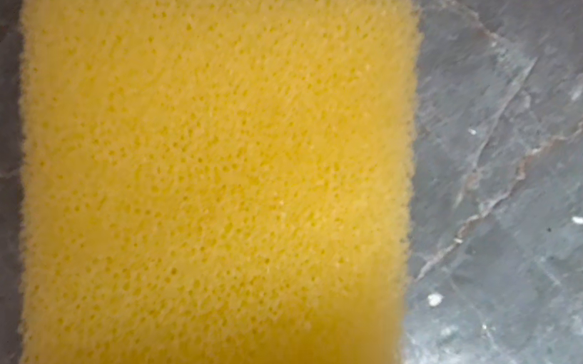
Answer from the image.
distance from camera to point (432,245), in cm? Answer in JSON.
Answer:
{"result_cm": 11.9}
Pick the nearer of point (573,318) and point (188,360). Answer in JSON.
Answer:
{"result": "point (188,360)"}
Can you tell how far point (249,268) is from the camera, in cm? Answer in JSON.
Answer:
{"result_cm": 8.5}
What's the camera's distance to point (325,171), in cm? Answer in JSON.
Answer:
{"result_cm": 8.8}
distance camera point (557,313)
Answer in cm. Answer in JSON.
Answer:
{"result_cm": 12.4}
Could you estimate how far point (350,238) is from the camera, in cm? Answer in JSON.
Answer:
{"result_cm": 8.9}
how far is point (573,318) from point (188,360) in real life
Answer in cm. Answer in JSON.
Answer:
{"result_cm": 9.4}
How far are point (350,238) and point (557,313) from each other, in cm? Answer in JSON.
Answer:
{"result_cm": 6.6}
